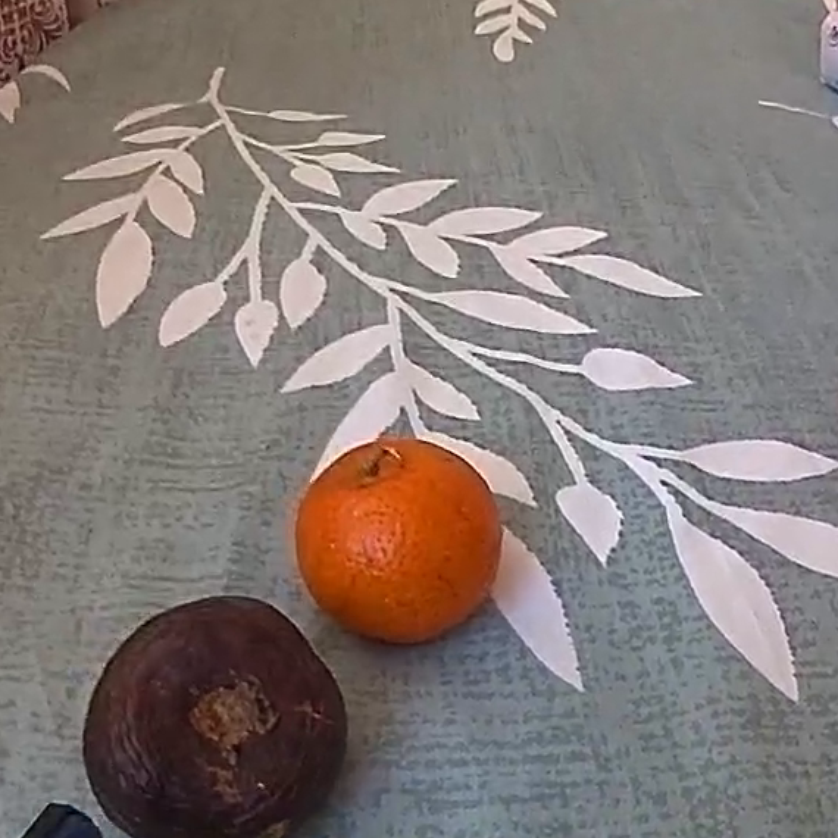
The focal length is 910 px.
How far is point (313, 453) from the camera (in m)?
0.207
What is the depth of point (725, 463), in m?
0.213
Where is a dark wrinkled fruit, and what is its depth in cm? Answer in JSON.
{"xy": [216, 728], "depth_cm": 12.9}
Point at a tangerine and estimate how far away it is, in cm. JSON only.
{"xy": [400, 544], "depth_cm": 15.5}
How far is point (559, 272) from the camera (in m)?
0.268
